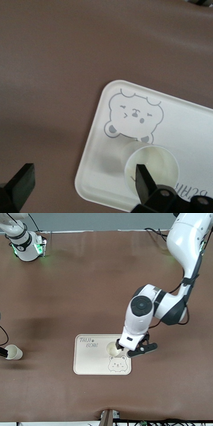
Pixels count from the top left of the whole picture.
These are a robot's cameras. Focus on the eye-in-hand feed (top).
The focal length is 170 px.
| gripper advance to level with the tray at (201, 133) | 6.1 inches |
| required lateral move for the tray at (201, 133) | Right |
